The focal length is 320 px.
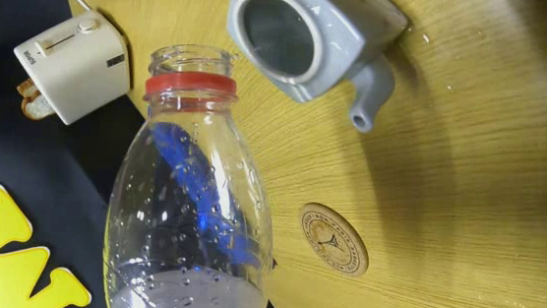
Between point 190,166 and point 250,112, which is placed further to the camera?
point 250,112

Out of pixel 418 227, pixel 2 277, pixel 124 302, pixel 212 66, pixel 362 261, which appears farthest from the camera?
pixel 2 277

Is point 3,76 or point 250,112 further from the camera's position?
point 3,76

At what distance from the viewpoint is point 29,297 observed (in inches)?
17.06

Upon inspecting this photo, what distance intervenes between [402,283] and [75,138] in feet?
2.109

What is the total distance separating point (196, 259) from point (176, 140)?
3.9cm

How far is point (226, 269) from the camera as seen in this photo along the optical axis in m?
0.081

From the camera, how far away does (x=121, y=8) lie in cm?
35.4

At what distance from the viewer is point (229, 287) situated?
0.081m

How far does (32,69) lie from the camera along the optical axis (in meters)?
0.335

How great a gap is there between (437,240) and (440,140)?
8.8 cm

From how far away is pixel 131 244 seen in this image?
0.077 meters

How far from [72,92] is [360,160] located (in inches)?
15.97

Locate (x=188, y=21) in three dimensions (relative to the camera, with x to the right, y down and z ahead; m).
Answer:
(-0.070, -0.153, 0.279)

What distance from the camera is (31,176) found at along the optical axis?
0.507m

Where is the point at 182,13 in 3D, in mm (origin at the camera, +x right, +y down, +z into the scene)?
(-75, -162, 274)

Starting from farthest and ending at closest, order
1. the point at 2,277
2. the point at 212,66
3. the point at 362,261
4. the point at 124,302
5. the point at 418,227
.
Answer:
the point at 2,277 → the point at 362,261 → the point at 418,227 → the point at 212,66 → the point at 124,302

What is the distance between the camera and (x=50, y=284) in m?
0.463

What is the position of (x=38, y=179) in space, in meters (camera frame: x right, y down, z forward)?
(-0.470, 0.033, 0.512)

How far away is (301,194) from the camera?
32.9 cm

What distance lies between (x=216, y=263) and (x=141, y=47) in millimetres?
417

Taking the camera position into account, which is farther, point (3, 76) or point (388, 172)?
point (3, 76)

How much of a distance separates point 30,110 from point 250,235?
572mm
